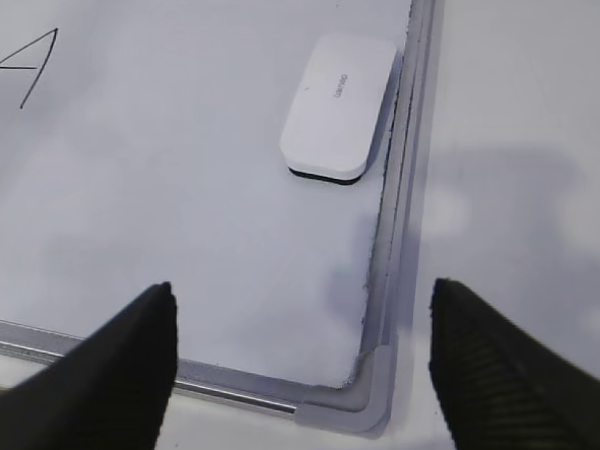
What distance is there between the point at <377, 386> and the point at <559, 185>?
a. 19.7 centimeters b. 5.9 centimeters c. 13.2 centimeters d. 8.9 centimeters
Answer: a
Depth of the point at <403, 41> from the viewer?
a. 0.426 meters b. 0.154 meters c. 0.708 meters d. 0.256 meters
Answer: a
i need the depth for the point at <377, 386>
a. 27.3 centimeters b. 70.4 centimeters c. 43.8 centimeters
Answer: a
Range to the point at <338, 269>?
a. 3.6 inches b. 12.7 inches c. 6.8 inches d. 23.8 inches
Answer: b
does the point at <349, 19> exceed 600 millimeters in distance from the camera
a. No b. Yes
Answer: a
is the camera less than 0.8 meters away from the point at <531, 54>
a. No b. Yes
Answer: b
